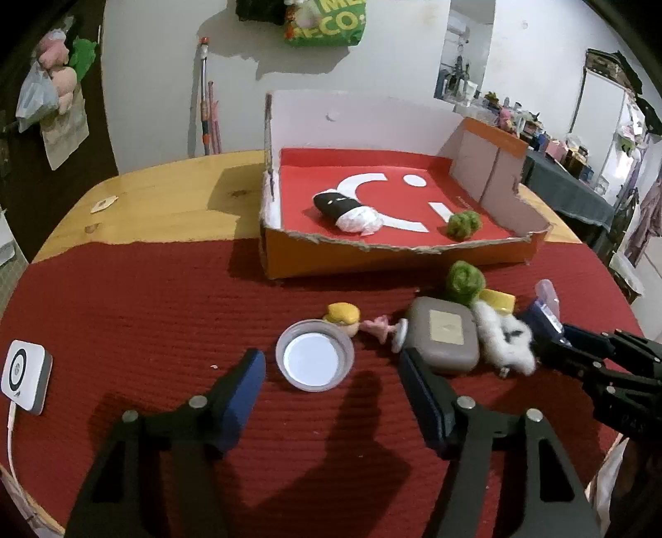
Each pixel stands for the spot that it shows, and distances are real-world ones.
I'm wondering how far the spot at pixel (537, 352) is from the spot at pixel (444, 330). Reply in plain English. The 3D distance between the spot at pixel (444, 330) and the spot at pixel (537, 352) comes to 97 mm.
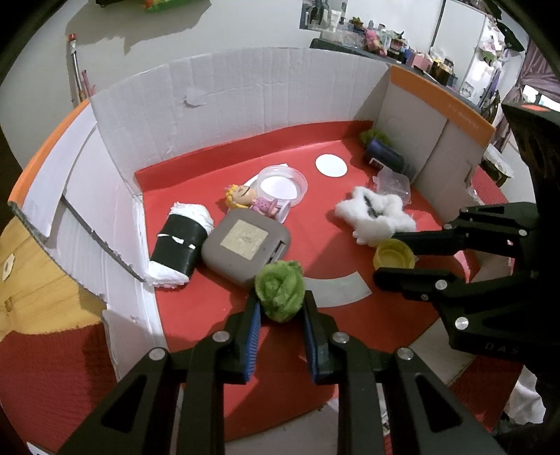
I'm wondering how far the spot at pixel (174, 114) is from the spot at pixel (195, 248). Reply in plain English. The 3D distance between the spot at pixel (195, 248) and the spot at pixel (174, 114) comes to 102 mm.
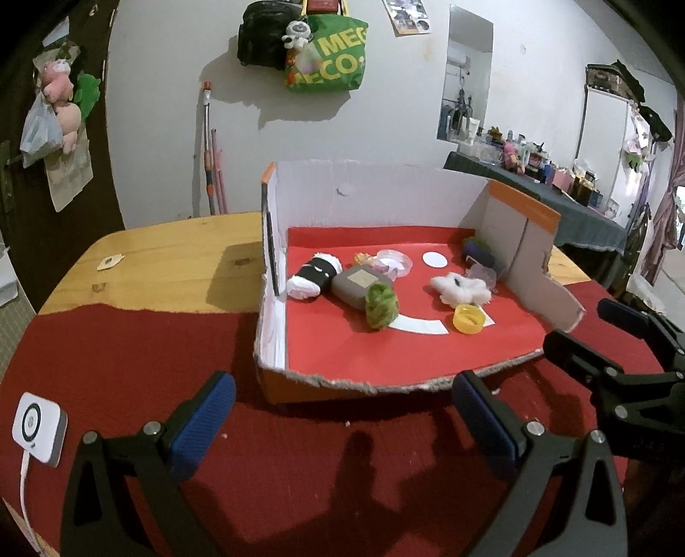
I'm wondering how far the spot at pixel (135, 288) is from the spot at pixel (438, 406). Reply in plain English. The 3D distance between the spot at pixel (438, 406) and the spot at pixel (135, 288) comes to 338 mm.
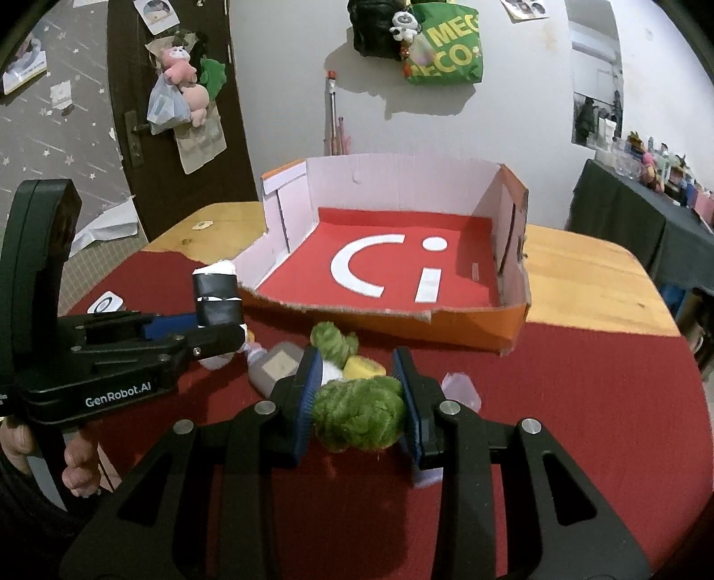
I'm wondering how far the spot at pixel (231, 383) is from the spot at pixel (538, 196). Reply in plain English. The 3D distance between the spot at pixel (538, 196) and the spot at pixel (231, 383) comes to 1363 mm.
